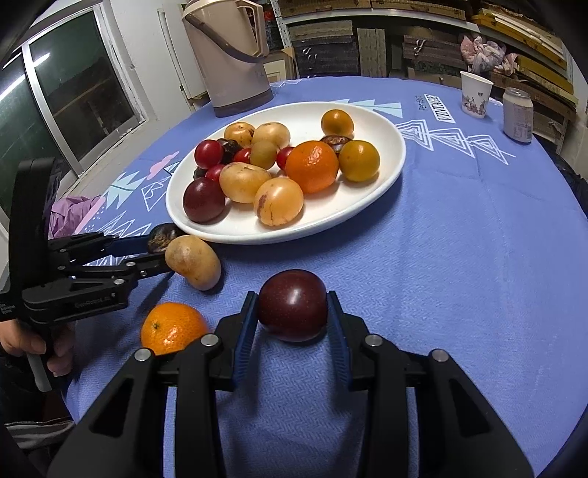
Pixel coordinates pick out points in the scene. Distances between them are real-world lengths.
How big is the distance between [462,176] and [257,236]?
0.220 meters

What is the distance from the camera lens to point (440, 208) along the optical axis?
0.165 metres

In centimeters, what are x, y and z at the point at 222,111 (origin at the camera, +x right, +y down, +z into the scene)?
(-16.3, -31.5, 46.2)

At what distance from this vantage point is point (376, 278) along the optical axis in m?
0.142

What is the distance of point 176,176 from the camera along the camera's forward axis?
9.22 inches

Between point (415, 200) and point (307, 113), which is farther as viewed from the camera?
point (307, 113)

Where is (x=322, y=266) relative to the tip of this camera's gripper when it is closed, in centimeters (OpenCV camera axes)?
(2.2, -2.0, 2.9)

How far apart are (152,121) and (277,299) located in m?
1.550

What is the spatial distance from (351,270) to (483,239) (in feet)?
0.391

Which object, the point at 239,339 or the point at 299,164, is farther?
the point at 299,164

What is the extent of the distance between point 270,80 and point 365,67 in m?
0.589

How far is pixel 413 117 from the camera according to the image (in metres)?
0.283

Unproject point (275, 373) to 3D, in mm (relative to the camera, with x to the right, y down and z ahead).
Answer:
(-9, 77, 117)

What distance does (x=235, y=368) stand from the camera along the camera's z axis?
66 millimetres

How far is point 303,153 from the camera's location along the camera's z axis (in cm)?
17.5

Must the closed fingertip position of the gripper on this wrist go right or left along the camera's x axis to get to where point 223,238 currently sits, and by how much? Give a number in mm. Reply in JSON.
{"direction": "left", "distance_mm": 46}

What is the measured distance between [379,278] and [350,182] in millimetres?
95

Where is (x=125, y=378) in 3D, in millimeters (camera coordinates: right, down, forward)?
(-54, 44, 49)

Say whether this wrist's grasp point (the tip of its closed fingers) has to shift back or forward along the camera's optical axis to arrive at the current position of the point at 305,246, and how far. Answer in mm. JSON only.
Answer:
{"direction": "forward", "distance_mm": 43}

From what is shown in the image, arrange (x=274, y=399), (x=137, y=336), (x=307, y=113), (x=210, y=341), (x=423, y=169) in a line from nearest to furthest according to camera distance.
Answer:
1. (x=210, y=341)
2. (x=274, y=399)
3. (x=137, y=336)
4. (x=423, y=169)
5. (x=307, y=113)

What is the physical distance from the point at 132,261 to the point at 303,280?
0.135 meters

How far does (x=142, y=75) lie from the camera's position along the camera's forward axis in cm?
87.8

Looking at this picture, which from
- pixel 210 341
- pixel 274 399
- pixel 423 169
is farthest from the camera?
pixel 423 169

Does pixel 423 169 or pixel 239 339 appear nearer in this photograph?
pixel 239 339

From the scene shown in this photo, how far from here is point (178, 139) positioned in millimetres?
442

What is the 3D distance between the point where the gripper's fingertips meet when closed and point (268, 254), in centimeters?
5.7

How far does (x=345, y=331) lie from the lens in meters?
0.083
